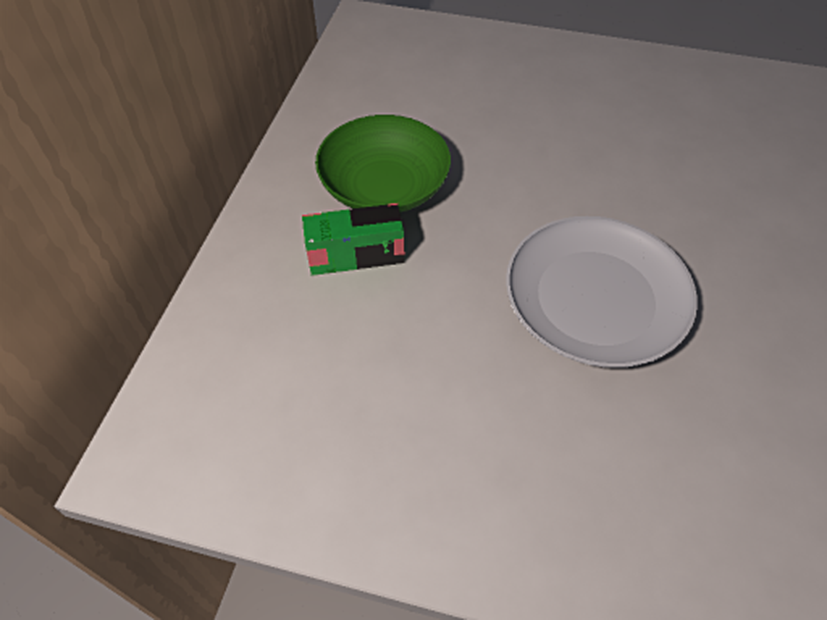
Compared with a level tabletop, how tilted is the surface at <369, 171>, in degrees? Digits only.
1

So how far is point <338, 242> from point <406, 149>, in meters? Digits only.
0.207

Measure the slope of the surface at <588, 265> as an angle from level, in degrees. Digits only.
0

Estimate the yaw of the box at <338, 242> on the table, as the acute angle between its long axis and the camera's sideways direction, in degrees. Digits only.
10

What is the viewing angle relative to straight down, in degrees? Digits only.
35

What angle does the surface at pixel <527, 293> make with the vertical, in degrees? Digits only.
70

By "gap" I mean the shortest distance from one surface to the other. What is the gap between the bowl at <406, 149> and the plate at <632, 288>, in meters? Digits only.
0.116

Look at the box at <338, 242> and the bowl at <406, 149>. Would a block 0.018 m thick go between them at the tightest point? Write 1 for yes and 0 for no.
0

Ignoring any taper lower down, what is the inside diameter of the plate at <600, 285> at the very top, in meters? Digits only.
0.195

